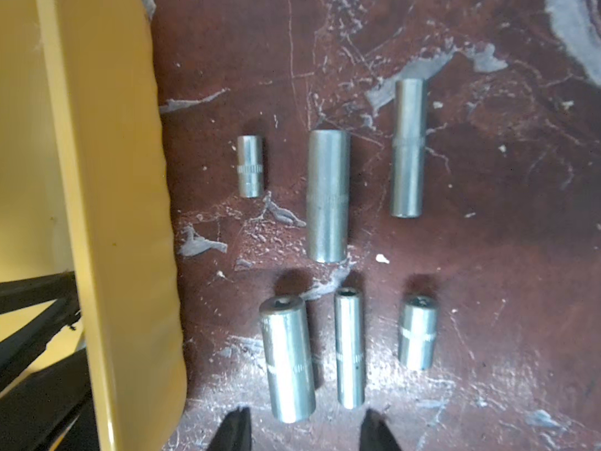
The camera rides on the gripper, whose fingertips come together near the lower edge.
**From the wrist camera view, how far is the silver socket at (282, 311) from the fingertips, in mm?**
60

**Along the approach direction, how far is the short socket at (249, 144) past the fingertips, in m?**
0.088

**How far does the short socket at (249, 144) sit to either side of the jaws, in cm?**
2.3 to the left

